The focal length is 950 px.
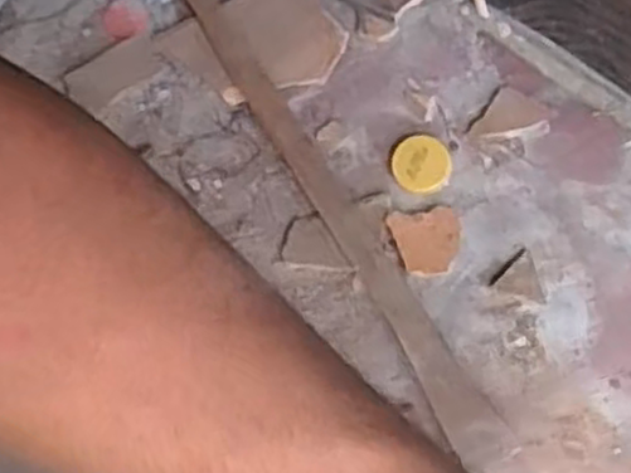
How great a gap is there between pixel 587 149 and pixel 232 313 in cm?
42.3

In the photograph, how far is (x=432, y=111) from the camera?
2.134ft

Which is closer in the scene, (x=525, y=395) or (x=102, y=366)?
(x=102, y=366)

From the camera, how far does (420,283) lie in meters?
0.627

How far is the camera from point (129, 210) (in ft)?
0.846

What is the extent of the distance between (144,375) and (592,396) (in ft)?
1.326

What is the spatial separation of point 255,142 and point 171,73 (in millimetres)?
82

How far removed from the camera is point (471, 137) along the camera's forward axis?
2.099ft

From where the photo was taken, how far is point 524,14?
0.633 m

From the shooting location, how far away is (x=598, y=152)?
626 mm

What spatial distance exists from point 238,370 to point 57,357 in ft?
0.150

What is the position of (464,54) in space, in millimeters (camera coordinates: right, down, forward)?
(104, -127, 660)

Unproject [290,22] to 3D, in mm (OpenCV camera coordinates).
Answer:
(-17, -149, 668)

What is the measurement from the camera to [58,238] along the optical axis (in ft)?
0.800

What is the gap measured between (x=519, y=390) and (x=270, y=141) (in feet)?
0.781

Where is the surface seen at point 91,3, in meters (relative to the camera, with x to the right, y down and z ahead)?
(-0.160, -0.168, 0.711)

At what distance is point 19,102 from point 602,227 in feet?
1.476

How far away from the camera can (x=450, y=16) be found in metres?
0.669

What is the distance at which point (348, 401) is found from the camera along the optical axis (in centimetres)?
27.0
